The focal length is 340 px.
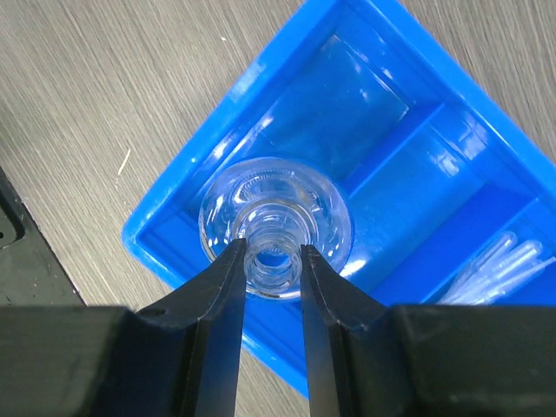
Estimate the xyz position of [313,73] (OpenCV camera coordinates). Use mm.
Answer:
(25, -99, 249)

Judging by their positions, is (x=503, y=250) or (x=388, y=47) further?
(x=503, y=250)

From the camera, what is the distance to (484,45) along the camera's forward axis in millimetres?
242

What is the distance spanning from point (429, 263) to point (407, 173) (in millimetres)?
70

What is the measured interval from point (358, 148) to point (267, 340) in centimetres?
15.3

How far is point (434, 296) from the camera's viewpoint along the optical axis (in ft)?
0.87

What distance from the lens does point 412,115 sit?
23.3cm

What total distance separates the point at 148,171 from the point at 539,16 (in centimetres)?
30.9

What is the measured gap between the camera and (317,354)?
0.07 metres

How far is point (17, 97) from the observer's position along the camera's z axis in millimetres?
269

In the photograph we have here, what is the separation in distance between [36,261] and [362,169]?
0.956 feet

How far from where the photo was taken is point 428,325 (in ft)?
0.11

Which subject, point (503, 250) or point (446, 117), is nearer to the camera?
point (446, 117)

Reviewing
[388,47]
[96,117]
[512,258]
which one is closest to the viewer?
[388,47]

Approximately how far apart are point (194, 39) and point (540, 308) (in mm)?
272

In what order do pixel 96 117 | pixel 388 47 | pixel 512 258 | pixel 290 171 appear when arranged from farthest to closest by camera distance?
1. pixel 96 117
2. pixel 512 258
3. pixel 388 47
4. pixel 290 171

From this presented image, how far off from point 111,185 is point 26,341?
0.28m

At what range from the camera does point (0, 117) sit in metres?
0.27

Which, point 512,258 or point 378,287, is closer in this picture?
point 512,258

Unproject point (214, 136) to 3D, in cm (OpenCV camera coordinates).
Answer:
(-3.6, -3.9, 18.6)

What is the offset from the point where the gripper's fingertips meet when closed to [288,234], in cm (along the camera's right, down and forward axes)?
(0.7, -0.7, -0.4)

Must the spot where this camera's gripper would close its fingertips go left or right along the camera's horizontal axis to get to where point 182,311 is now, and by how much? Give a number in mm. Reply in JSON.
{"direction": "left", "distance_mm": 18}

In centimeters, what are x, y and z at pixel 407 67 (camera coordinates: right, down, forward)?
(7.7, -8.5, 20.3)

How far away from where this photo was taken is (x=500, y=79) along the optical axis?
24.6 centimetres

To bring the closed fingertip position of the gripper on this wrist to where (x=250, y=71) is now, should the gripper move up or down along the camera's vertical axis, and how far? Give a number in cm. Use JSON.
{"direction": "up", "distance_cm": 8.9}

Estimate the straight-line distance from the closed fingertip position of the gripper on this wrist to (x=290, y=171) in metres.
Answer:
0.04

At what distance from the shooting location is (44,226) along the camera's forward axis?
0.962 feet
